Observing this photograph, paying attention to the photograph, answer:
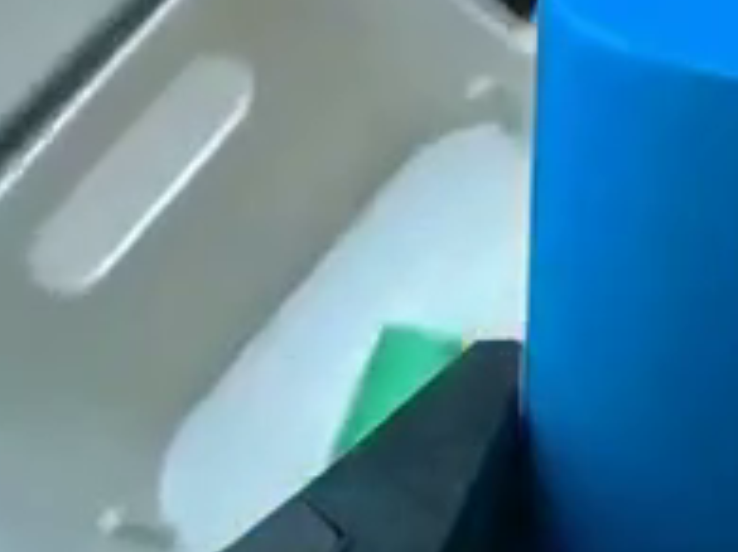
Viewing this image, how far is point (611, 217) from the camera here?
3.04 inches

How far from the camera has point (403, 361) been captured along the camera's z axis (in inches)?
10.00

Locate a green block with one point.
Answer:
(399, 387)

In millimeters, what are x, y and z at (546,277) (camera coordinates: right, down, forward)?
(13, 0, 85)

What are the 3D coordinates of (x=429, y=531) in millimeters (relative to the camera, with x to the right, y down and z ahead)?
(4, 15, 74)

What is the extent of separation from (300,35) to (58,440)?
3.96 inches

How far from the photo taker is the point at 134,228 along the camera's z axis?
26.5 centimetres

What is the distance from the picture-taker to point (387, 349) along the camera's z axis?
0.853 ft

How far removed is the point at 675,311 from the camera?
3.02 inches

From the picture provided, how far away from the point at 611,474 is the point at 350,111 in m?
0.195

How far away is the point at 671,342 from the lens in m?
0.078

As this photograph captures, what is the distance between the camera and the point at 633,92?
73mm

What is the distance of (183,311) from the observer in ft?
0.922

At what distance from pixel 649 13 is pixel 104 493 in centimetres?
23.3

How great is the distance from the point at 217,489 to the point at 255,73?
0.097 metres
